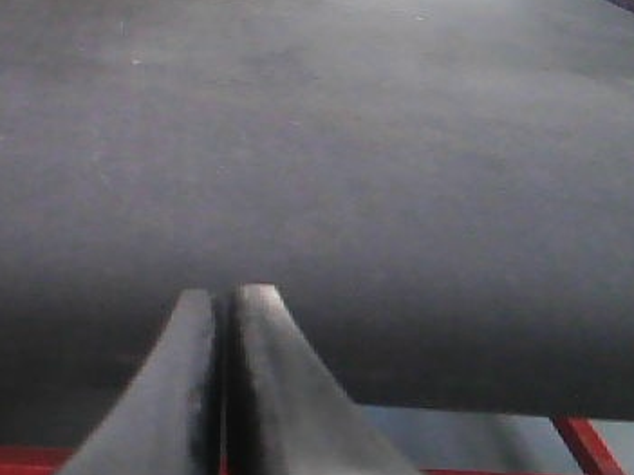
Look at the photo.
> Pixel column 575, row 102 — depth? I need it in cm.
about 102.8 cm
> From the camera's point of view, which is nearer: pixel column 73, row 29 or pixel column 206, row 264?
pixel column 206, row 264
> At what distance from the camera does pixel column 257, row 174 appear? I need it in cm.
about 69.5 cm
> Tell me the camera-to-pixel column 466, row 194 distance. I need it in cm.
about 72.2 cm
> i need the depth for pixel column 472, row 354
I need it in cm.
about 58.6 cm
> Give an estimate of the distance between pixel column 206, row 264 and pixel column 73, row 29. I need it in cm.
about 54.7 cm
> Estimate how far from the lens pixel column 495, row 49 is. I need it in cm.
about 122.9 cm
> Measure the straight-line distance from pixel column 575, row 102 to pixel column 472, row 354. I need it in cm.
about 53.2 cm
